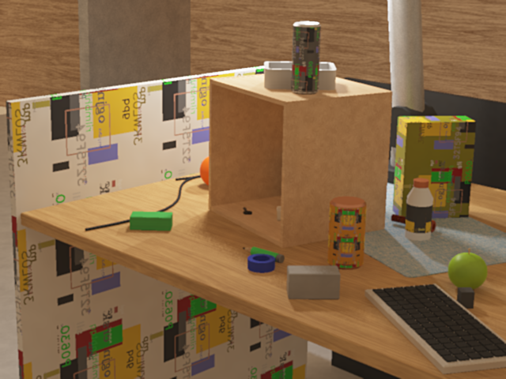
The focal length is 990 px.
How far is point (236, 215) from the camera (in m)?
2.073
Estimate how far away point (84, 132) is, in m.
2.175
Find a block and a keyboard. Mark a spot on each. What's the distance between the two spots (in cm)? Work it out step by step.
Block: at (466, 297), depth ≈ 162.3 cm
Keyboard: at (440, 328), depth ≈ 150.9 cm
Offset in the image plane ≈ 7.2 cm
Depth offset = 162.3 − 150.9 = 11.4 cm
Straight-line distance = √(offset in the image plane² + depth offset²) = √(7.2² + 11.4²) = 13.5 cm
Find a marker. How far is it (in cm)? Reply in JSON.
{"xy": [258, 250], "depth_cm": 184.7}
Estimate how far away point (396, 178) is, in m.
2.119
